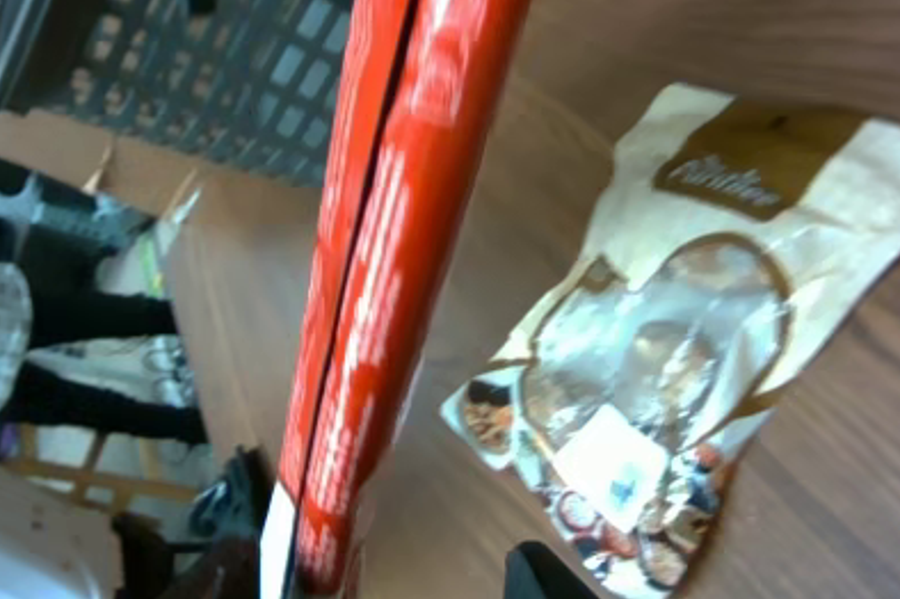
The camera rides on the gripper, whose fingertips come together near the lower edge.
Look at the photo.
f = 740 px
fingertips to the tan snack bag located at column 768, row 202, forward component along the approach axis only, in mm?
About 232 mm
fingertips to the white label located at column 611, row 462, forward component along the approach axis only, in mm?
About 198 mm
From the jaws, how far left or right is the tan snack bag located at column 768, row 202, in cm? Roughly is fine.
16 cm right
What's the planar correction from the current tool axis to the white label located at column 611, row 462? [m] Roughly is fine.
0.10 m right, 0.13 m down
